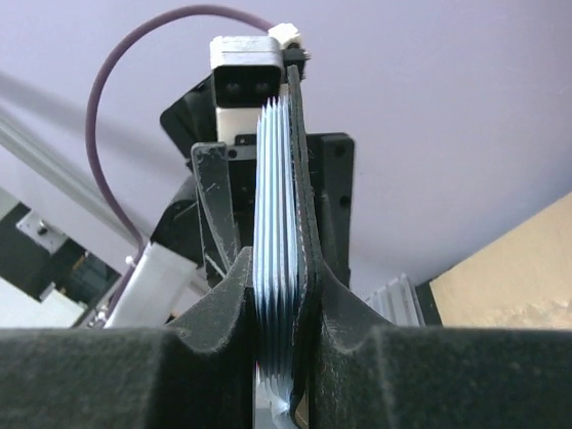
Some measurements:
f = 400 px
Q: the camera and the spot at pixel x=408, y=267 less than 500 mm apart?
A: No.
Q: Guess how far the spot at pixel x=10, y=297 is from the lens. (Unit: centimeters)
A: 249.9 cm.
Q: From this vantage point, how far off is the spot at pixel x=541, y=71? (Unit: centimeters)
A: 56.7 cm.
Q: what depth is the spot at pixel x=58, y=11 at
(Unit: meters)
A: 0.583 m.
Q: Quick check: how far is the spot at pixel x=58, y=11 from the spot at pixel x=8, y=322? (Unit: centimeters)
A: 247.8 cm.
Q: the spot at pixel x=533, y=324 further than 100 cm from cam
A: No.
